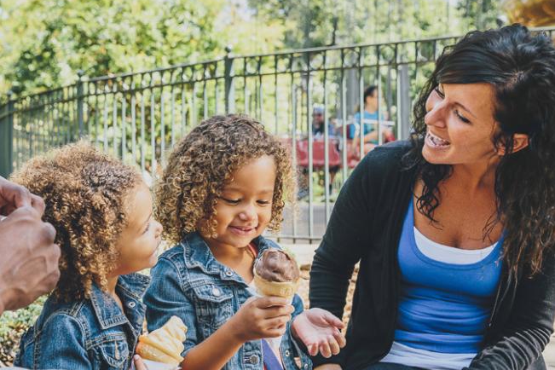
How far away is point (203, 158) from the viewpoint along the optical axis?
8.04 feet

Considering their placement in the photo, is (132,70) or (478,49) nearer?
(478,49)

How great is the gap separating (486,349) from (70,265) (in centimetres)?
131

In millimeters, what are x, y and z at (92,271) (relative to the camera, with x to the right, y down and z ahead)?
(-497, 232, 2015)

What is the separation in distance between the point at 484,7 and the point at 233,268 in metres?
32.0

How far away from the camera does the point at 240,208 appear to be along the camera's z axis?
2.42m

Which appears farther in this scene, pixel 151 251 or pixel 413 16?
pixel 413 16

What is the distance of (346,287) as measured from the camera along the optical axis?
8.90 ft

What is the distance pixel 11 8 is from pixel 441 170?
49.6 feet

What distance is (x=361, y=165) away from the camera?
2.67 meters

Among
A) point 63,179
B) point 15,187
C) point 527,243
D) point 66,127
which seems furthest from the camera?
point 66,127

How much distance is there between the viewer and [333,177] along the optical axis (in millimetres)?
13834

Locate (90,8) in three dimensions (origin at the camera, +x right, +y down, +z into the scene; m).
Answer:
(-2.93, -2.76, 11.84)

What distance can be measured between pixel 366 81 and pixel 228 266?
3237 centimetres

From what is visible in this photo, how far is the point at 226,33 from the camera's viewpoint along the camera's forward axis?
12640 millimetres

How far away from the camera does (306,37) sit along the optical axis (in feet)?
112

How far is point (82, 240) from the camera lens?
6.63ft

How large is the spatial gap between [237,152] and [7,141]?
32.8 feet

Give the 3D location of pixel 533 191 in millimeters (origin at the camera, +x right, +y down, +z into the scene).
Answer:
(824, 21, 2483)

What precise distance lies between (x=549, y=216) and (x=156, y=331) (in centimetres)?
130

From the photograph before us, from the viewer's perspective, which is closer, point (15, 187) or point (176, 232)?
point (15, 187)

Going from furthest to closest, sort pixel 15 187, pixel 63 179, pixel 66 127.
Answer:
pixel 66 127 → pixel 63 179 → pixel 15 187

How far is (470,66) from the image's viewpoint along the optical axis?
7.91 feet
